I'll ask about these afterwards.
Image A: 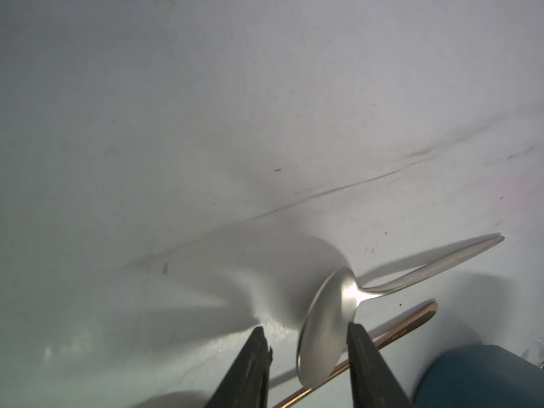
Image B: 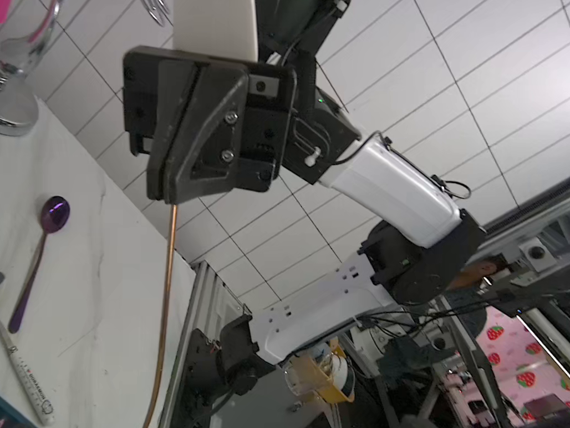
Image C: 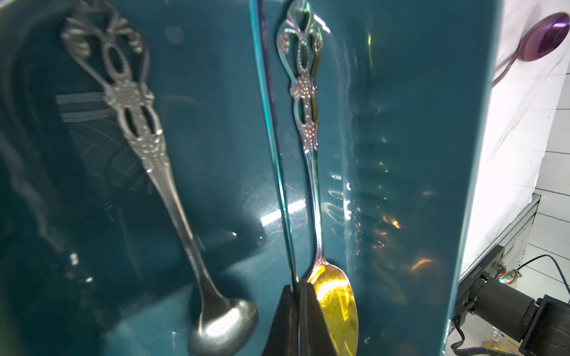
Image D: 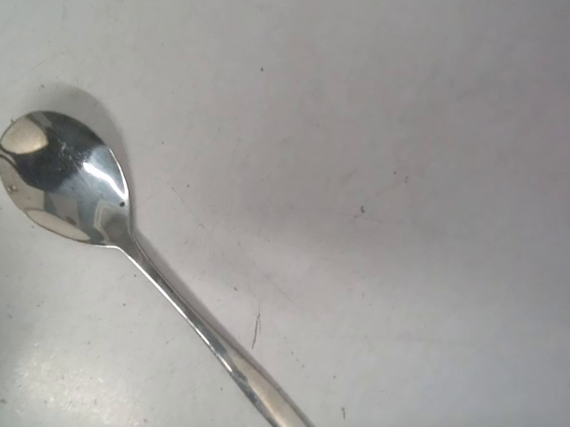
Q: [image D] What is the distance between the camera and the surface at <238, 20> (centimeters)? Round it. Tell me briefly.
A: About 14 centimeters.
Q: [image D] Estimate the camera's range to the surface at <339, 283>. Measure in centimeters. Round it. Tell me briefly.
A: I'd estimate 16 centimeters.
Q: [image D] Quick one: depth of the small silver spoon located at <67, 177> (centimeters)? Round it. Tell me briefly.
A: It's 12 centimeters away.
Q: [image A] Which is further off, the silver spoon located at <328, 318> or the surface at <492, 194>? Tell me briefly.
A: The surface at <492, 194> is farther.
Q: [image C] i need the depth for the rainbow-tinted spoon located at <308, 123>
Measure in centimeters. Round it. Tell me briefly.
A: The rainbow-tinted spoon located at <308, 123> sits about 10 centimeters away.
